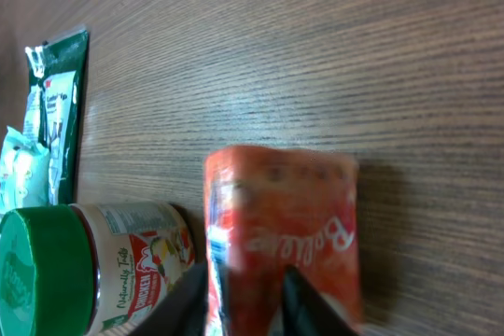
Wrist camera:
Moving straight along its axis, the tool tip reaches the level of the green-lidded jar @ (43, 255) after one inch.
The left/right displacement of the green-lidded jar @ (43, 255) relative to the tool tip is three inches left.
